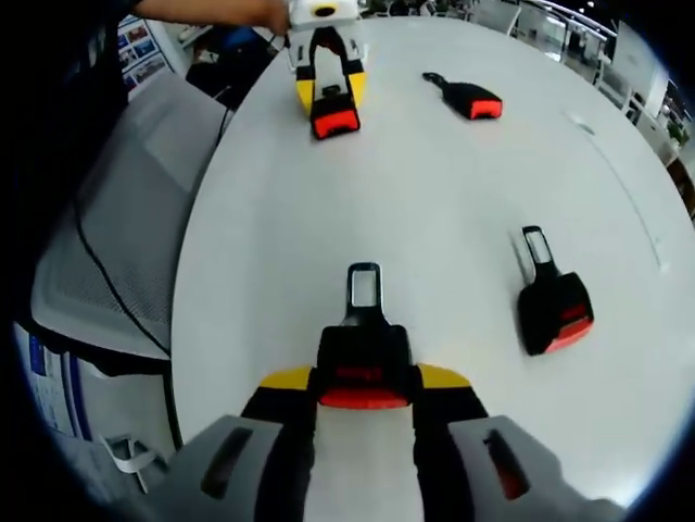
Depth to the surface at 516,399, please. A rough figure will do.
0.10 m
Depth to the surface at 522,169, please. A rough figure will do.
0.16 m
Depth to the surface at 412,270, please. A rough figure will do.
0.15 m
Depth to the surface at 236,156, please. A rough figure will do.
0.25 m
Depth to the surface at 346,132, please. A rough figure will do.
0.21 m
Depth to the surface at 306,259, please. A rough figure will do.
0.16 m
